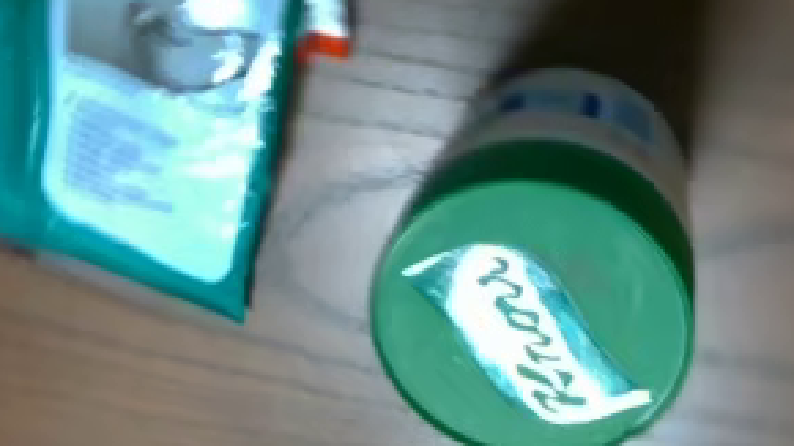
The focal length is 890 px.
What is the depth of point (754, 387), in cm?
26.6
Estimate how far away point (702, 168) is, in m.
0.242
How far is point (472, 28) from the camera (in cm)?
23.8
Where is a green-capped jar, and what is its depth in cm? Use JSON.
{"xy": [529, 294], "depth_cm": 16.7}
